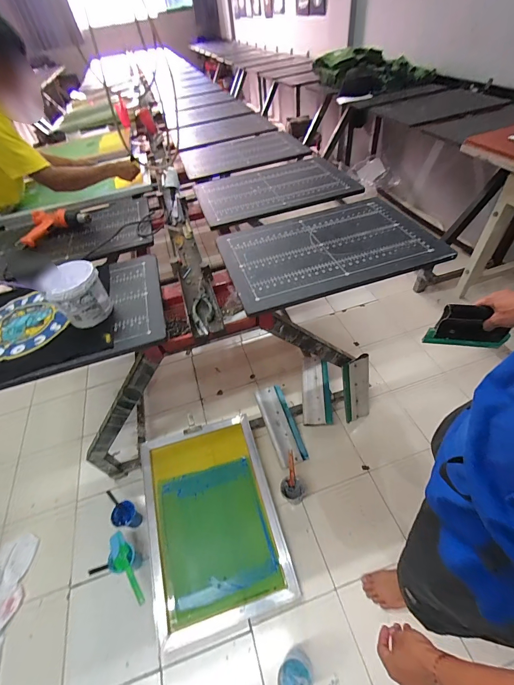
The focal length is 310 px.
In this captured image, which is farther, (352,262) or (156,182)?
(156,182)

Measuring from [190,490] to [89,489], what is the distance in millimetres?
571

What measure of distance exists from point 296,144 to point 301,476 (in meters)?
1.64

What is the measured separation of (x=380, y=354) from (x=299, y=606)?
3.958 ft

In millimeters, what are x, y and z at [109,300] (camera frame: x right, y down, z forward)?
(-404, -115, 836)

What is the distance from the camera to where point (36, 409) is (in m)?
1.66

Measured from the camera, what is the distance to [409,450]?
1366mm

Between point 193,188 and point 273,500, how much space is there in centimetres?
137.2

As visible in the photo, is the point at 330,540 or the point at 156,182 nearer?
the point at 330,540

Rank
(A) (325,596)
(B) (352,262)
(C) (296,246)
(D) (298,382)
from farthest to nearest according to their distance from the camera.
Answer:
(D) (298,382) > (A) (325,596) > (C) (296,246) > (B) (352,262)

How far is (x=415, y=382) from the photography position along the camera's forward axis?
158.9 cm

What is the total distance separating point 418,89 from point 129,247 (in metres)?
2.27

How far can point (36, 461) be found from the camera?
1.50 metres

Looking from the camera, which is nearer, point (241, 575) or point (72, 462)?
point (241, 575)

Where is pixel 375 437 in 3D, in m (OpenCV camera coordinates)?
(0.551, 0.441, 1.427)

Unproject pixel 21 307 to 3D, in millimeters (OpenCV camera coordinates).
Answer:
(-685, -101, 891)

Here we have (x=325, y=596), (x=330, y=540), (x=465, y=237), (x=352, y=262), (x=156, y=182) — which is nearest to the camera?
(x=352, y=262)

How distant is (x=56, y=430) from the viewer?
1.64 meters

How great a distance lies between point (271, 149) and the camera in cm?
159.0

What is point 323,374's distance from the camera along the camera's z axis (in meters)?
1.56

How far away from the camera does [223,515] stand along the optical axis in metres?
1.21

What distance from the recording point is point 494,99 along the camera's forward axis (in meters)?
1.67

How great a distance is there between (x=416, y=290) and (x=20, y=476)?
2.42 metres
